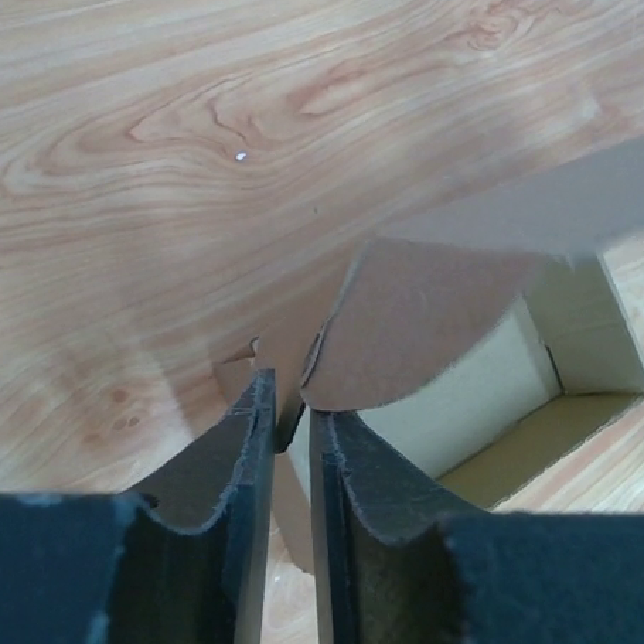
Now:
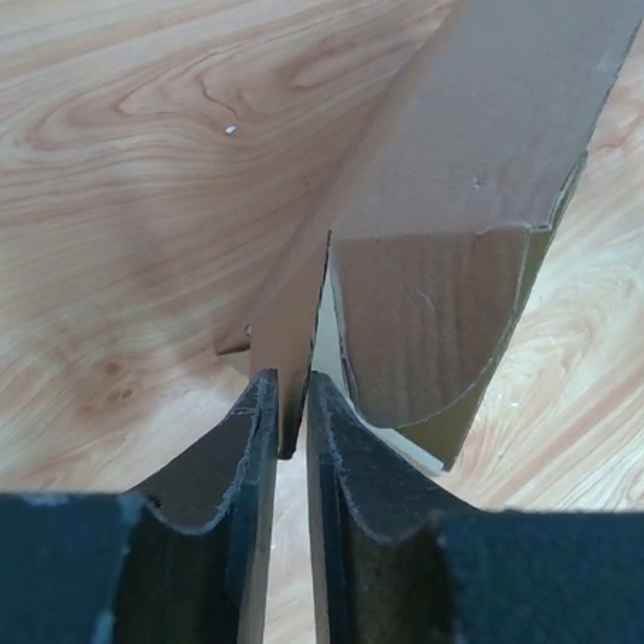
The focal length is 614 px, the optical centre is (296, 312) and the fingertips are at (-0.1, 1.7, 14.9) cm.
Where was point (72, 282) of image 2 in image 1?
[80, 308]
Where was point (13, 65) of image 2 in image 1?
[26, 90]
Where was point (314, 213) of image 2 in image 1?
[324, 240]
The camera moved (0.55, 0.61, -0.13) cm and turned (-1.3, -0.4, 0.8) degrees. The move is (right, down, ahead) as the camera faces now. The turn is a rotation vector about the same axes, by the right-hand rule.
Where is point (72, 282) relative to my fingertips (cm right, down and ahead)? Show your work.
In image 1: (80, 308)
Lens distortion: small
With the camera's turn undone = (80, 308) rotated by (1.3, 0.4, -0.8) degrees = (85, 297)
Parallax in y = 297 - 282 = 15 px
Pixels from centre = 297 - 312 = -15 px
Depth = (focal length · move down - pixels from centre · move ahead) / parallax = (614 · 0.61 - (-15) · (-0.13)) / 15 = (374.54 - 1.95) / 15 = 372.59 / 15 = 24.8 cm
Right of the camera = (x - centre x) · depth / focal length = (72 - 296) · 24.8 / 614 = -9.0 cm
Down from the camera = (y - centre y) · depth / focal length = (282 - 312) · 24.8 / 614 = -1.2 cm
Offset = (right, down, depth) - fingertips = (-9.0, -1.2, 24.8) - (-0.1, 1.7, 14.9) = (-8.9, -2.9, 9.9) cm
Would the fingertips close on that exact spot? no
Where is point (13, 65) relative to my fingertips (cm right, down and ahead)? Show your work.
In image 1: (26, 90)
Lens distortion: small
With the camera's turn undone = (26, 90) rotated by (1.3, 0.4, -0.8) degrees = (26, 79)
Parallax in y = 79 - 65 = 14 px
Pixels from centre = 79 - 312 = -233 px
Depth = (focal length · move down - pixels from centre · move ahead) / parallax = (614 · 0.61 - (-233) · (-0.13)) / 14 = (374.54 - 30.29) / 14 = 344.25 / 14 = 24.6 cm
Right of the camera ≈ -11.5 cm
Down from the camera ≈ -10.0 cm
Offset = (right, down, depth) - fingertips = (-11.5, -10.0, 24.6) - (-0.1, 1.7, 14.9) = (-11.4, -11.7, 9.7) cm
Would the fingertips close on that exact spot? no
